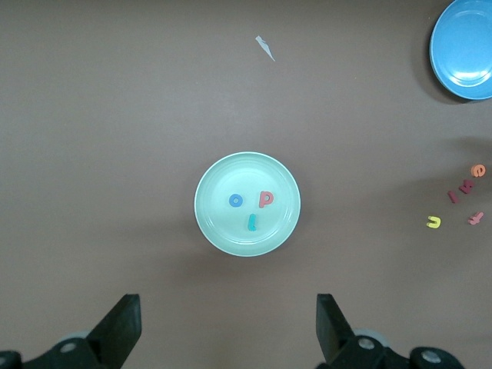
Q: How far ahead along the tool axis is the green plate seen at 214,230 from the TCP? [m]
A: Approx. 0.399 metres.
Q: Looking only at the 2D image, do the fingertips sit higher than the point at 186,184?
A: No.
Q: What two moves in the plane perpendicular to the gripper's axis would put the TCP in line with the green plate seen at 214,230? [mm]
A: You'd move 54 millimetres to the left and 53 millimetres down.
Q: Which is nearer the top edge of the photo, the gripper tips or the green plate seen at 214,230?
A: The green plate seen at 214,230 is closer to the top edge than the gripper tips.
